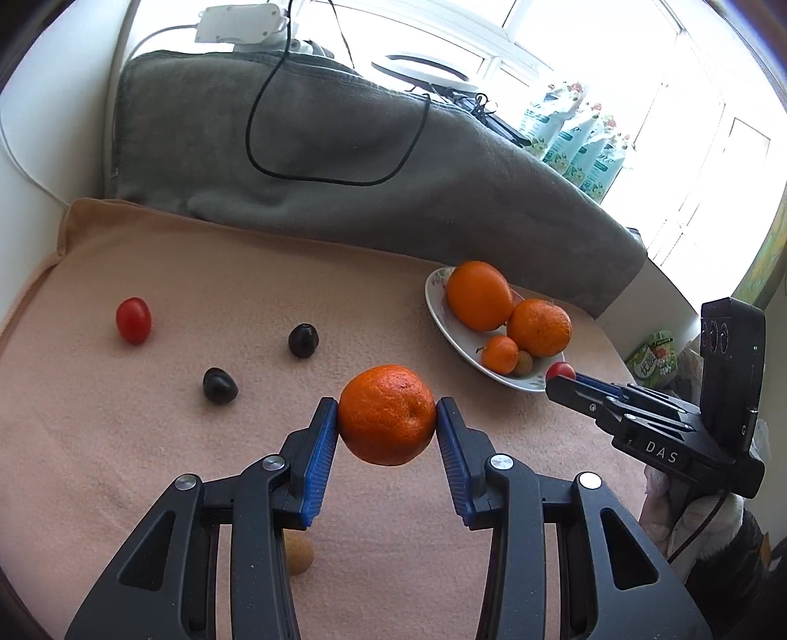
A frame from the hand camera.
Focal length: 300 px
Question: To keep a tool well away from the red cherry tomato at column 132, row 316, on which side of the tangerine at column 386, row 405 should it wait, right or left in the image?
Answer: right

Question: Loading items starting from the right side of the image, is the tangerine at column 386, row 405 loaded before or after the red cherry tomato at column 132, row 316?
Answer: before

